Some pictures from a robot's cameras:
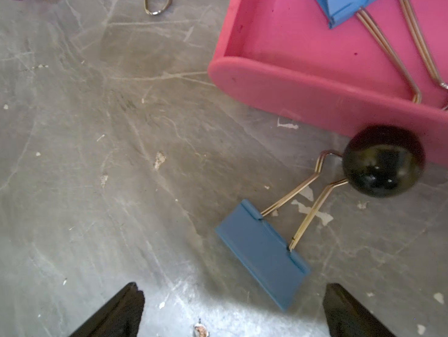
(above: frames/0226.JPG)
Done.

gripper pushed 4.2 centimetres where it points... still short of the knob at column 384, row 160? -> no
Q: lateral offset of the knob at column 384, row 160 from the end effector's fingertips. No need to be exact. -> right: 6 centimetres
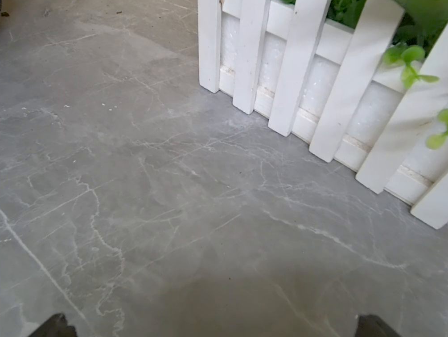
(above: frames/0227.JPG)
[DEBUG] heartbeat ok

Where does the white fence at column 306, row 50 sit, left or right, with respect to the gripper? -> right
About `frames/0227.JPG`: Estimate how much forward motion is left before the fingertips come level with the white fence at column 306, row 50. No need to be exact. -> 13 centimetres
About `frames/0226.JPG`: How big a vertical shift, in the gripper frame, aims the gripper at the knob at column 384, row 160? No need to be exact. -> up: 5 centimetres
